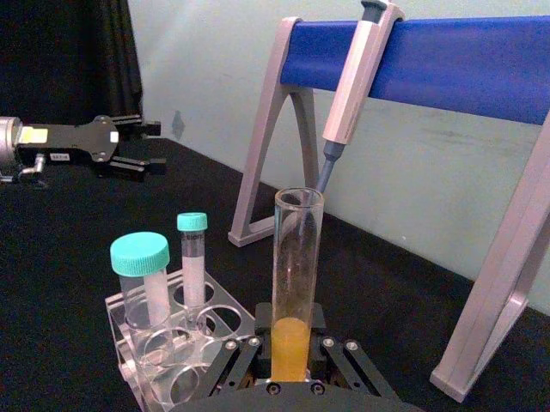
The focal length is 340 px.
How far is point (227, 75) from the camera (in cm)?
66.0
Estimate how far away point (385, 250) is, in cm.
45.3
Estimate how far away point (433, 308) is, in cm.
35.3
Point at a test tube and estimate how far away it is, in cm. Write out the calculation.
Location: (290, 231)
Opposite edges: (273, 284), (314, 285)
Size in the image = √((314 - 273)² + (285 - 284)²) = 41 px
Real size ≈ 1.5 cm
Depth = focal length · real size / size in the image = 340 · 1.5 / 41 = 12.4 cm
